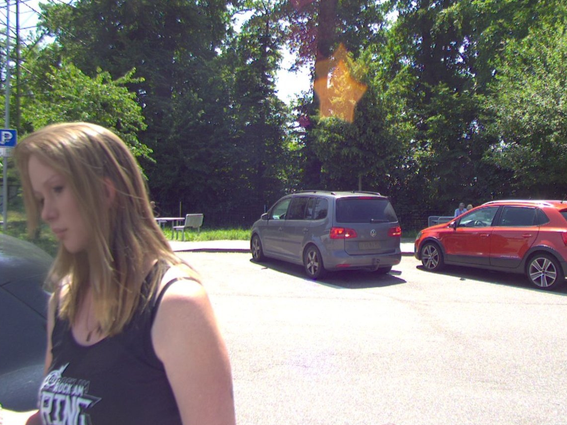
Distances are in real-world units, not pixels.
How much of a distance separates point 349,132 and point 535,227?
394 inches

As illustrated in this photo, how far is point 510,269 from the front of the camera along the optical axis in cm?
871

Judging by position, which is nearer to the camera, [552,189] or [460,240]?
[460,240]

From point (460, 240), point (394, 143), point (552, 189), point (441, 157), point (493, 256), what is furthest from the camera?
point (441, 157)

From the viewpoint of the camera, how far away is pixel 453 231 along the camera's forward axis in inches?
384

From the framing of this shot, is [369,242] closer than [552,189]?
Yes

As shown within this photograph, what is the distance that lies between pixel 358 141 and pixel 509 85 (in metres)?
7.02

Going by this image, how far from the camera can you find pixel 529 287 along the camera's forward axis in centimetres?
822

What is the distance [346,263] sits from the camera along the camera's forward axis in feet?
28.5

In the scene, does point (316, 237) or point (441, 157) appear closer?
point (316, 237)

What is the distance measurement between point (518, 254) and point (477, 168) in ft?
52.8

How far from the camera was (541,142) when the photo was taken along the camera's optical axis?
1754cm

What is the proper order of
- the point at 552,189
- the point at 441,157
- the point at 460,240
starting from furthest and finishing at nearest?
the point at 441,157 → the point at 552,189 → the point at 460,240

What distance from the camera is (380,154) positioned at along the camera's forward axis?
19.2 m

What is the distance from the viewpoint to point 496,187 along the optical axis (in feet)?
75.2

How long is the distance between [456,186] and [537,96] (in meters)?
9.31

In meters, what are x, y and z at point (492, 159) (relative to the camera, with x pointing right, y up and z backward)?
(8.54, 2.08, -19.47)

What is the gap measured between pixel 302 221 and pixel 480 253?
345 cm

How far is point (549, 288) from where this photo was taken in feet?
26.4

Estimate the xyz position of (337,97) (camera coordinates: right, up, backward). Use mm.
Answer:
(2108, 4185, -18387)

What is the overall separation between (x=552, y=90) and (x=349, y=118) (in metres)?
7.27

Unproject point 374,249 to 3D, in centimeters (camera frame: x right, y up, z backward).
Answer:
(169, -65, -887)

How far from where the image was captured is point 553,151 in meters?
17.6
